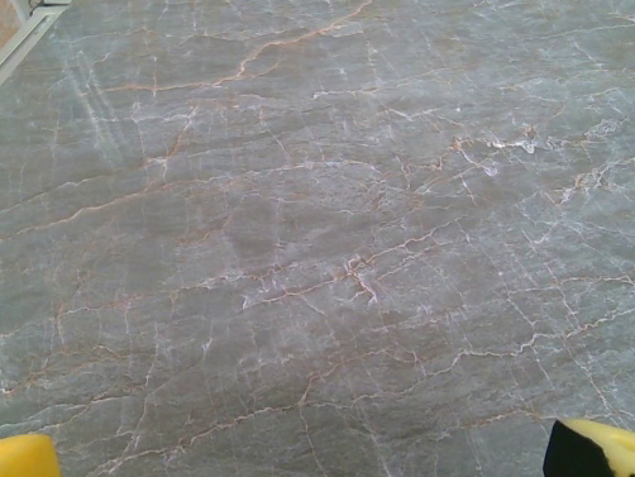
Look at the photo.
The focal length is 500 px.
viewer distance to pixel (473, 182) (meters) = 0.23
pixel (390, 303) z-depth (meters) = 0.19
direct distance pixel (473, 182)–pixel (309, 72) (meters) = 0.12
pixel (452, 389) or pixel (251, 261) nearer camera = pixel (452, 389)
